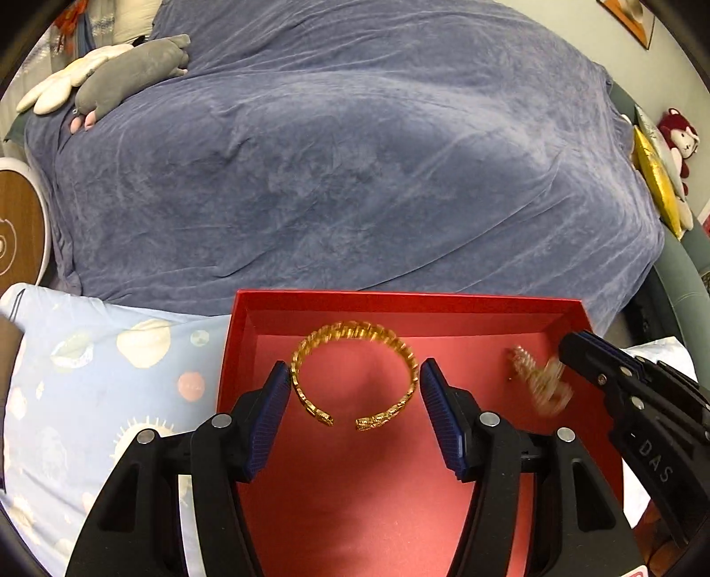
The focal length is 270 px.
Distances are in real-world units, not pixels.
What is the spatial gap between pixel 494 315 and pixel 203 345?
19.5cm

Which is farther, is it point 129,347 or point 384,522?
point 129,347

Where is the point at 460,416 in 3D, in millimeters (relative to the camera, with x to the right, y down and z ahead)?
(33, 38, 78)

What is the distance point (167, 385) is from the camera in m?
0.141

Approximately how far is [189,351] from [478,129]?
1.985 feet

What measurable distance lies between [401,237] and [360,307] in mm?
441

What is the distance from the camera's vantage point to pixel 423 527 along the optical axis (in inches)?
4.60

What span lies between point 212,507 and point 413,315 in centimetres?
14.0

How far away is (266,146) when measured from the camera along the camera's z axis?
1.457 ft

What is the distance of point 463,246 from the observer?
0.571 meters

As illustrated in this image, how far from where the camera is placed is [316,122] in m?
0.424

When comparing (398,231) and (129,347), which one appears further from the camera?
(398,231)

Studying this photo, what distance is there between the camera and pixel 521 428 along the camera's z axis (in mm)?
153

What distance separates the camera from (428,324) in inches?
6.65

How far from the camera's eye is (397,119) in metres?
0.432

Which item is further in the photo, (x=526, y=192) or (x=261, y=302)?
(x=526, y=192)

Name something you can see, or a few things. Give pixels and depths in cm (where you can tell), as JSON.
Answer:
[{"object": "gold bangle", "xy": [355, 332]}, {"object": "blue blanket", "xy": [333, 155], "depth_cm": 46.1}, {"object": "red box", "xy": [399, 310], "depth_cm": 15.5}, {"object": "patterned pillow", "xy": [89, 377]}]

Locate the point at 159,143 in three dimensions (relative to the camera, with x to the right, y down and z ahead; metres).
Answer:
(-0.425, -0.333, 0.406)
